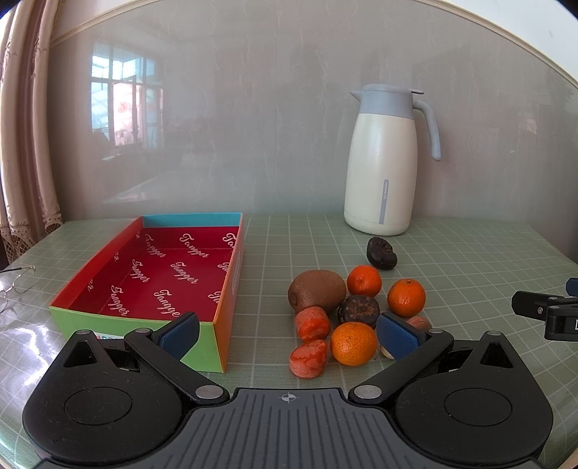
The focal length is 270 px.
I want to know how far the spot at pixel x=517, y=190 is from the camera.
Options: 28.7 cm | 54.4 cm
54.4 cm
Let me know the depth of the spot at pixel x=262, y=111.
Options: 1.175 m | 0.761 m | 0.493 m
0.493 m
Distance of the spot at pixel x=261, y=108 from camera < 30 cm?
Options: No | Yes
No
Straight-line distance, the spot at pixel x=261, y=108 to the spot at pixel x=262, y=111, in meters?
0.007 m
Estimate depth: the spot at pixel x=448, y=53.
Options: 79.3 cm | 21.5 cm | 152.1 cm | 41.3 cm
41.3 cm
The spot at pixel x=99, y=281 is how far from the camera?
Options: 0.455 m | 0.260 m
0.260 m
